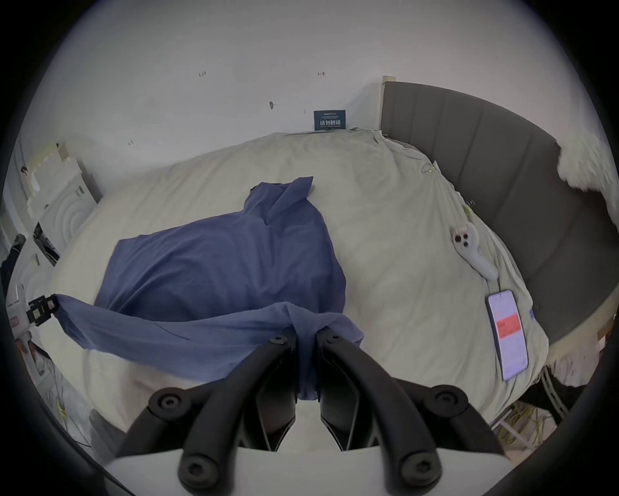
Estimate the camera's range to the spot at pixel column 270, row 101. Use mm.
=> Roughly 748 mm.
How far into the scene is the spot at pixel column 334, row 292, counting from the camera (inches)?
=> Roughly 10.3 in.
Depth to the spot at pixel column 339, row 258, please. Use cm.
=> Roughly 30.9 cm.
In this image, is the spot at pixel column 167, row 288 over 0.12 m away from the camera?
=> Yes.
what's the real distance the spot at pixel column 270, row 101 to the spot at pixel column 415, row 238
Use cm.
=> Roughly 95.5 cm.
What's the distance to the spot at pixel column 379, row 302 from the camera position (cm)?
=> Roughly 25.5 cm.
